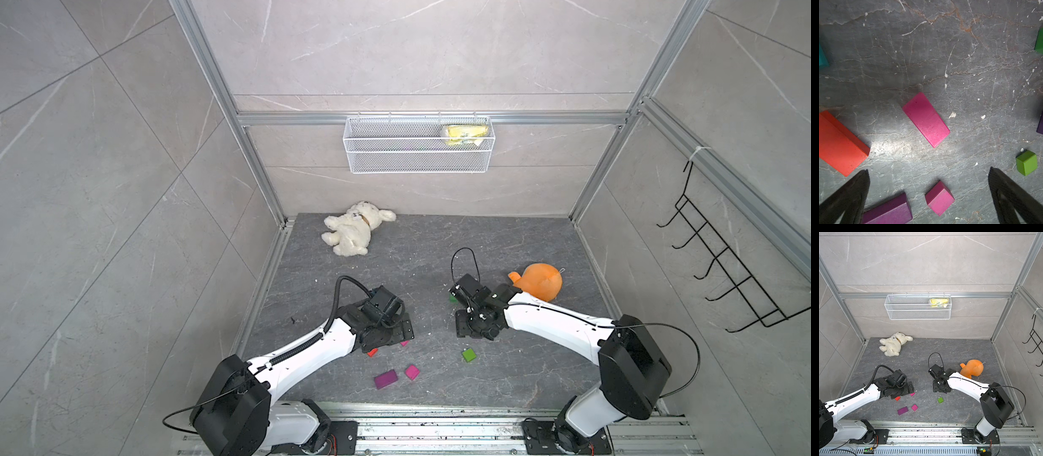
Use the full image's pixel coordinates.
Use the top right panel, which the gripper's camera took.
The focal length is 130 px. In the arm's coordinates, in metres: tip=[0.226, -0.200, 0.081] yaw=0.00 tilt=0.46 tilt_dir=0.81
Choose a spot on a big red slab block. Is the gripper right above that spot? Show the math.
Big red slab block: at (830, 142)
Going straight down, the gripper lands at: (911, 142)
Offset right in the image ≈ -0.081 m
Offset up in the image ≈ 0.015 m
Image right, in the arm's axes = (cos(yaw), sin(yaw)) = (cos(0.00), sin(0.00)) = (1.000, 0.000)
Image up, in the arm's axes = (-sin(yaw), cos(yaw)) = (0.000, 1.000)
Move = offset right × image right + offset up × image up = -0.081 × (1.000, 0.000) + 0.015 × (0.000, 1.000) = (-0.081, 0.015) m
Target = tip + move = (0.226, -0.200) + (-0.081, 0.015) = (0.145, -0.185) m
Length of the move = √((-0.081)² + 0.015²) = 0.082 m
Lined up (within 0.02 m)? 0.082 ≥ 0.02, so no
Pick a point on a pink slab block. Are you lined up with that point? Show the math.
Pink slab block: at (926, 119)
Going straight down, the gripper lands at: (911, 142)
Offset right in the image ≈ 0.014 m
Offset up in the image ≈ 0.030 m
Image right, in the arm's axes = (cos(yaw), sin(yaw)) = (cos(0.00), sin(0.00)) = (1.000, 0.000)
Image up, in the arm's axes = (-sin(yaw), cos(yaw)) = (0.000, 1.000)
Move = offset right × image right + offset up × image up = 0.014 × (1.000, 0.000) + 0.030 × (0.000, 1.000) = (0.014, 0.030) m
Target = tip + move = (0.226, -0.200) + (0.014, 0.030) = (0.240, -0.170) m
Length of the move = √(0.014² + 0.030²) = 0.033 m
Lined up (within 0.02 m)? 0.033 ≥ 0.02, so no
